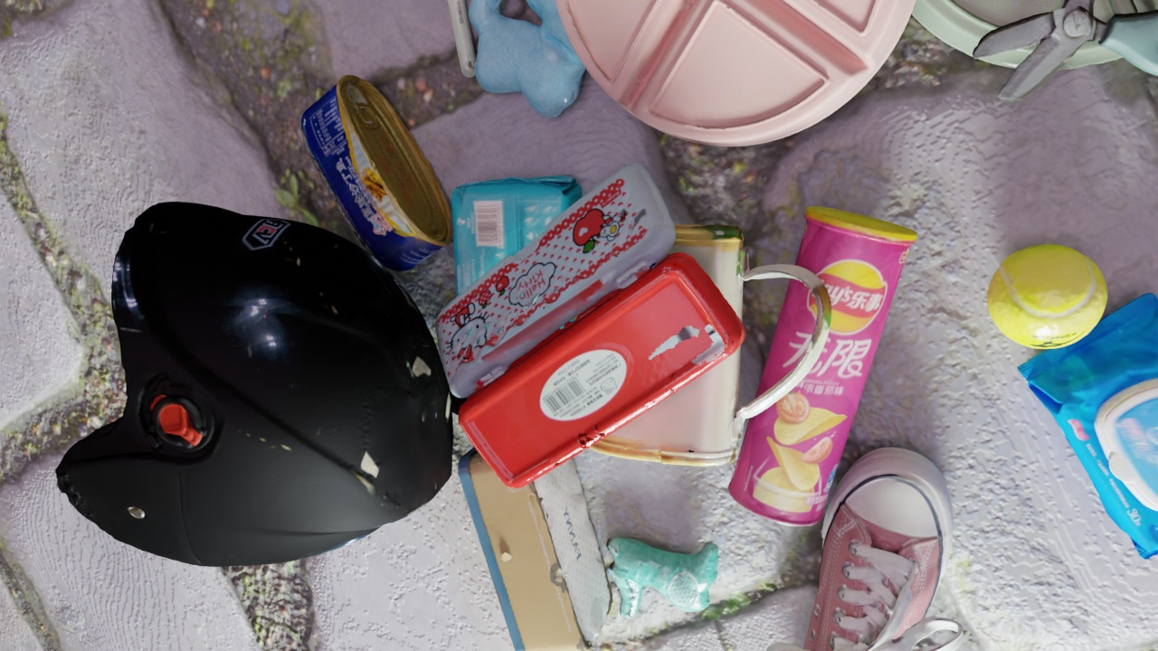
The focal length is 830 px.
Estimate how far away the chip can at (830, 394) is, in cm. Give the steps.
Edges: (862, 214), (775, 521)
Real span parallel to the image plane ≈ 21.8 cm
Apparent span = √((862 − 775)² + (521 − 214)²) = 319 px
Depth = focal length × real span / apparent span = 830 × 21.8 / 319 = 56.7 cm
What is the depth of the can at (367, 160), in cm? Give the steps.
Edges: (326, 92), (429, 256)
Real span parallel to the image plane ≈ 14.9 cm
Apparent span = √((429 − 326)² + (256 − 92)²) = 194 px
Depth = focal length × real span / apparent span = 830 × 14.9 / 194 = 63.7 cm
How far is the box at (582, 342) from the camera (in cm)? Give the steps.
Edges: (461, 428), (707, 274)
Real span parallel to the image plane ≈ 19.5 cm
Apparent span = √((707 − 461)² + (428 − 274)²) = 290 px
Depth = focal length × real span / apparent span = 830 × 19.5 / 290 = 55.8 cm
